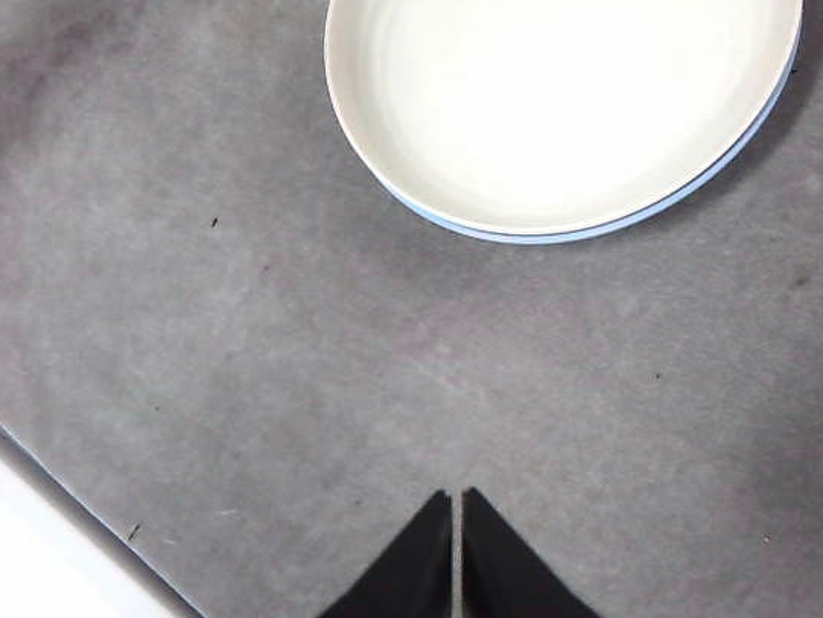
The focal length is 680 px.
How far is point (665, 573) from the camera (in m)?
0.258
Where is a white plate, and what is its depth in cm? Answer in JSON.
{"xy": [562, 99], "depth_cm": 30.8}
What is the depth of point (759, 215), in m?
0.278
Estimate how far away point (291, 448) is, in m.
0.315
